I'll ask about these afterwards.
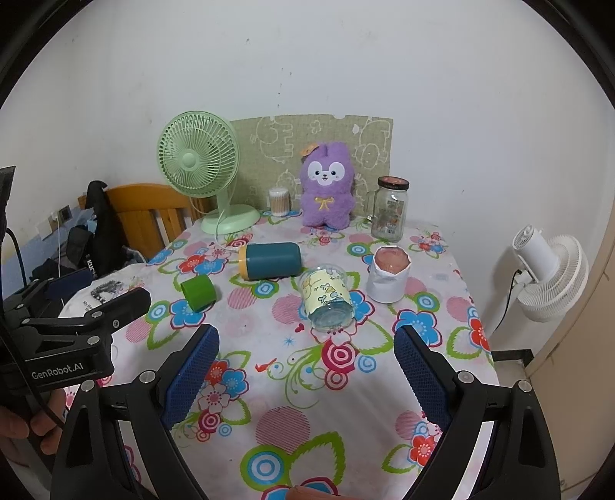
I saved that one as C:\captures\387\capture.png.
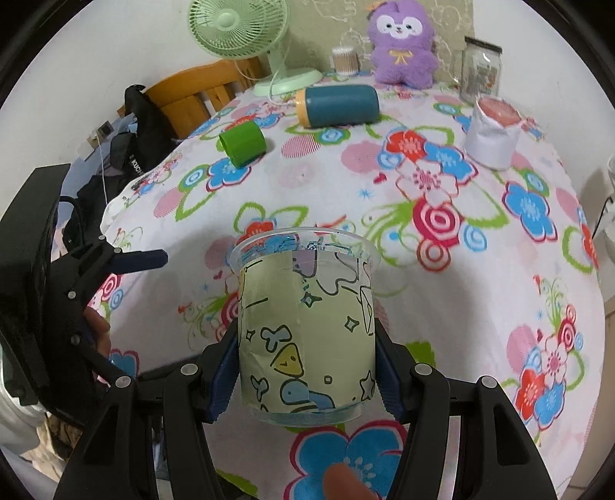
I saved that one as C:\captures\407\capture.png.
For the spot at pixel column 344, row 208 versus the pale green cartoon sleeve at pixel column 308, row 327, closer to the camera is the pale green cartoon sleeve at pixel column 308, row 327.
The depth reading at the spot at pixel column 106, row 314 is 215 millimetres.
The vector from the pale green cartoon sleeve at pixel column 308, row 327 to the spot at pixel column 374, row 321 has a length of 40 millimetres.
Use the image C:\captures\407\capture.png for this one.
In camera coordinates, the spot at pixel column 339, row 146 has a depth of 263 millimetres.
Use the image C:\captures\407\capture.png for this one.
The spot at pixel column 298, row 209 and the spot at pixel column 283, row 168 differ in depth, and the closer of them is the spot at pixel column 298, row 209.
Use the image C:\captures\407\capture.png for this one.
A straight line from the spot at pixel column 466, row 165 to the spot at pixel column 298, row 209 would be 200 millimetres long.
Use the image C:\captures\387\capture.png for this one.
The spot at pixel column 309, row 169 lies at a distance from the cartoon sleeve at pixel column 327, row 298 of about 384 millimetres.
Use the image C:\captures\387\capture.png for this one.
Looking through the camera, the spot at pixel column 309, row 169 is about 561 millimetres away.
